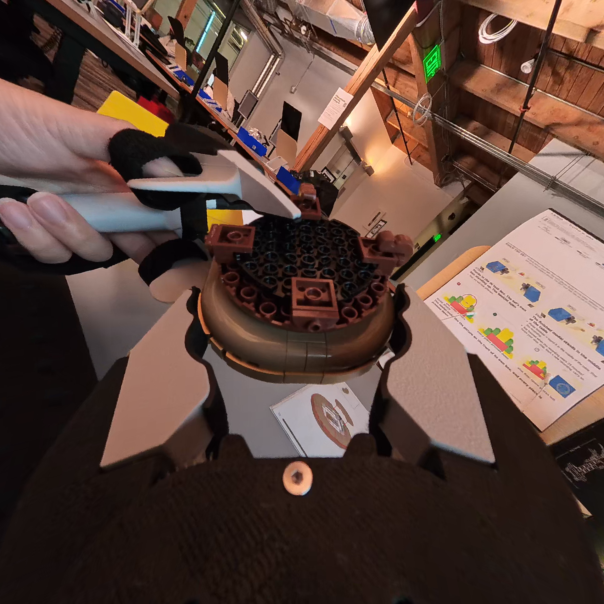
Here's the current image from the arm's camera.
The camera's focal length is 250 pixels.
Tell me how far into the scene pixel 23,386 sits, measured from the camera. Its depth is about 0.14 m.
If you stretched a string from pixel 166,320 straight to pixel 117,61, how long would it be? Around 1.64 m, point to point.
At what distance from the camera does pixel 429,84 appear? Close to 3.70 m.
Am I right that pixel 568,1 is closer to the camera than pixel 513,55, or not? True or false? True
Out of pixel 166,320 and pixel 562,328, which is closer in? Pretty sure it's pixel 166,320.
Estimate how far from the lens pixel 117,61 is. I'd estimate 1.11 m.
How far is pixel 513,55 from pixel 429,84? They're about 0.97 m apart.
